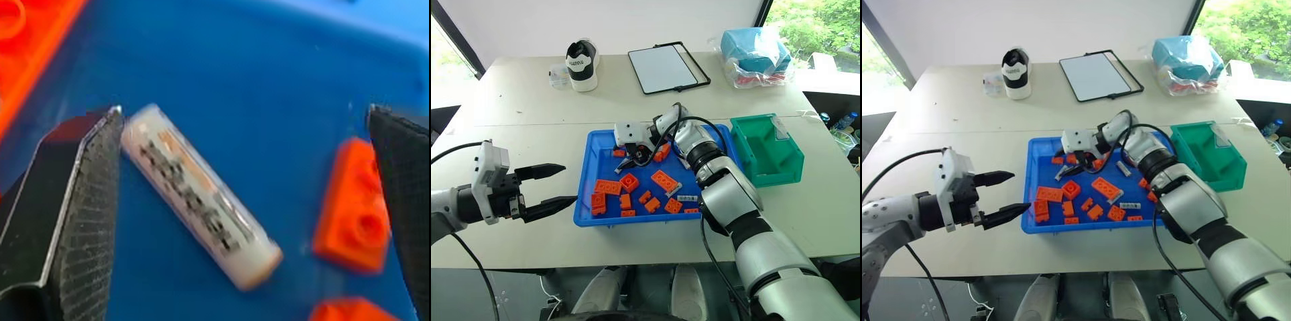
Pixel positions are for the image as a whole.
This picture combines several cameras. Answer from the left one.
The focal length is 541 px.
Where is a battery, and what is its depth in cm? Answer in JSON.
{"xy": [201, 197], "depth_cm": 12.9}
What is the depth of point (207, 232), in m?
0.127
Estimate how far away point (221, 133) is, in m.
0.143
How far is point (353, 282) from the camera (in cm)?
13.4
